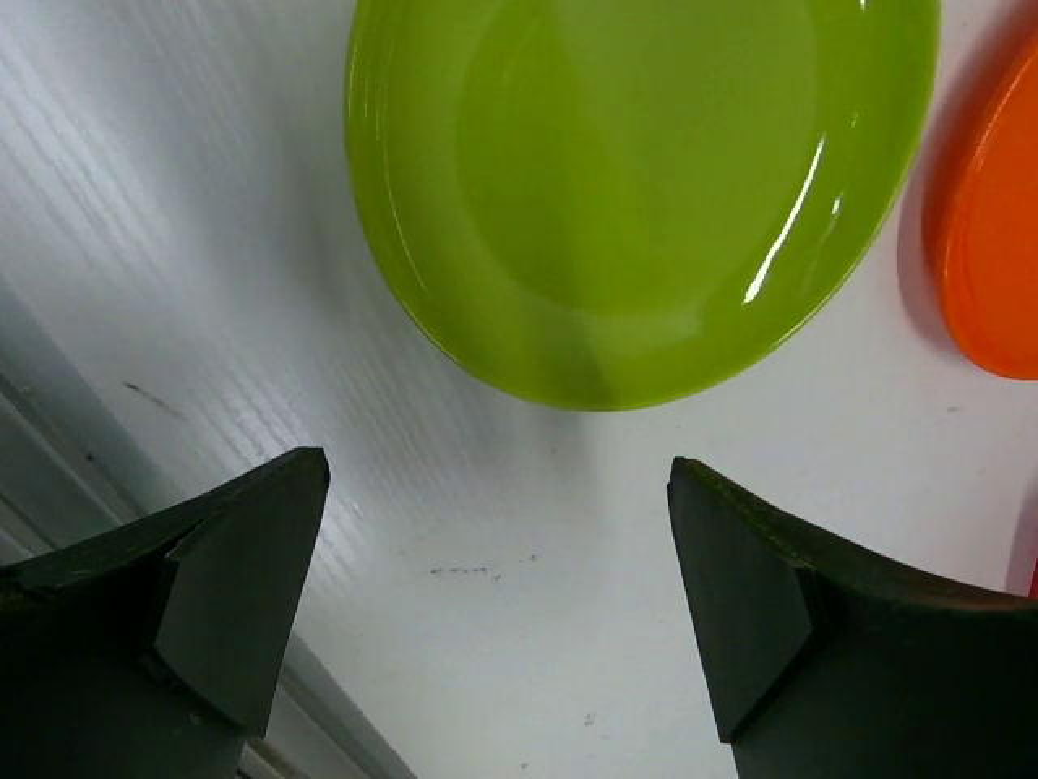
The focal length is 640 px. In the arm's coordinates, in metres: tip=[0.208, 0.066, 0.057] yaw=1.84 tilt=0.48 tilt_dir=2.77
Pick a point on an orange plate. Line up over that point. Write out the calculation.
Orange plate: at (982, 202)
Going straight down, the gripper lands at: (453, 376)
Error right in the picture ≈ 0.169 m
Error up in the picture ≈ 0.044 m
Picture right, in the arm's axes = (cos(yaw), sin(yaw)) = (cos(1.84), sin(1.84)) = (-0.266, 0.964)
Picture up, in the arm's axes = (-sin(yaw), cos(yaw)) = (-0.964, -0.266)
Move = error right * picture right + error up * picture up = 0.169 * (-0.266, 0.964) + 0.044 * (-0.964, -0.266) = (-0.087, 0.151) m
Goal = tip + move = (0.208, 0.066) + (-0.087, 0.151) = (0.121, 0.217) m
Distance to move = sqrt((-0.087)^2 + 0.151^2) = 0.174 m
Lined up before moving (within 0.02 m)? 0.174 >= 0.02, so no
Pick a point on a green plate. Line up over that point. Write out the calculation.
Green plate: at (613, 193)
Going straight down, the gripper lands at: (453, 376)
Error right in the picture ≈ 0.044 m
Error up in the picture ≈ 0.052 m
Picture right, in the arm's axes = (cos(yaw), sin(yaw)) = (cos(1.84), sin(1.84)) = (-0.266, 0.964)
Picture up, in the arm's axes = (-sin(yaw), cos(yaw)) = (-0.964, -0.266)
Move = error right * picture right + error up * picture up = 0.044 * (-0.266, 0.964) + 0.052 * (-0.964, -0.266) = (-0.062, 0.029) m
Goal = tip + move = (0.208, 0.066) + (-0.062, 0.029) = (0.146, 0.095) m
Distance to move = sqrt((-0.062)^2 + 0.029^2) = 0.068 m
Lined up before moving (within 0.02 m)? 0.068 >= 0.02, so no
